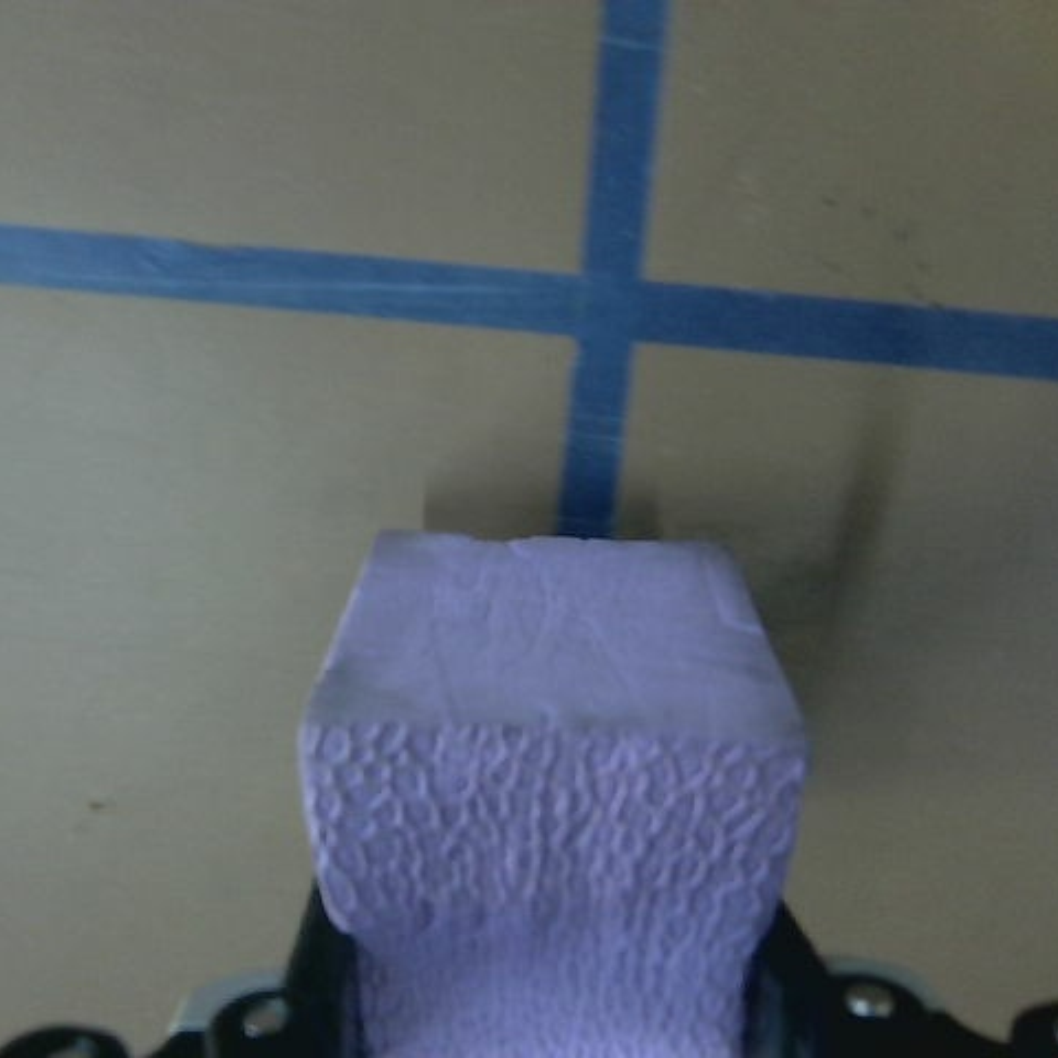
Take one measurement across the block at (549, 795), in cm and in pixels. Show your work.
True size ≈ 5.9 cm
Endpoints: (303, 795), (801, 795)
Apparent size = 801 - 303 = 498 px
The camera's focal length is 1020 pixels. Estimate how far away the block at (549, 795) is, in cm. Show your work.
Depth = focal length × true size / apparent size = 1020 × 5.9 / 498 = 12.1 cm
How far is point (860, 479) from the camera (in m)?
0.176
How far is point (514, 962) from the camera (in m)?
0.130
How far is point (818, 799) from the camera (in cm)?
19.9
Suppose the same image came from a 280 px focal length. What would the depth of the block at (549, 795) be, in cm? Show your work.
Depth = focal length × true size / apparent size = 280 × 5.9 / 498 = 3.3 cm
